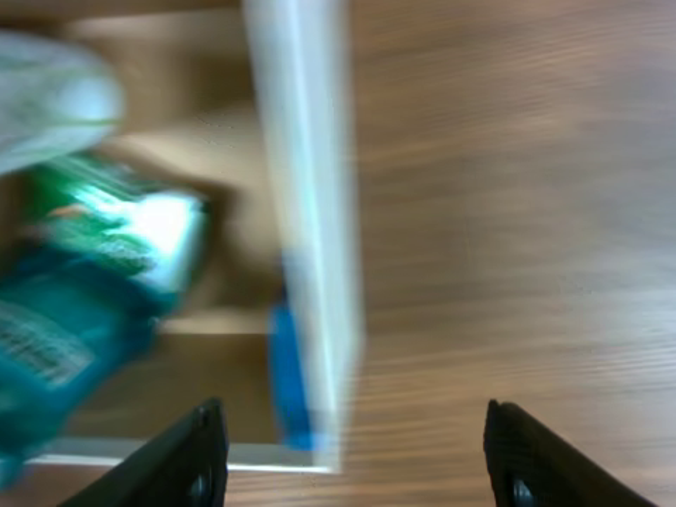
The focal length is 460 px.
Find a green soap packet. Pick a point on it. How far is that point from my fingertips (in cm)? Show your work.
Where the fingertips would meet: at (366, 419), depth ~ 9.5 cm
Green soap packet: at (110, 216), depth ~ 23.6 cm
Forward = object depth - fingertip depth = 23.6 - 9.5 = 14.1 cm
Right of the fingertips ~ -13.4 cm
Down from the fingertips ~ -5.3 cm
Straight-line distance = sqrt(forward**2 + right**2 + down**2) = sqrt(14.1**2 + (-13.4)**2 + (-5.3)**2) = 20.2 cm
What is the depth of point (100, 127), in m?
0.213
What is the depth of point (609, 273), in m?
0.253
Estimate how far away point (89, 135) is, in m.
0.207
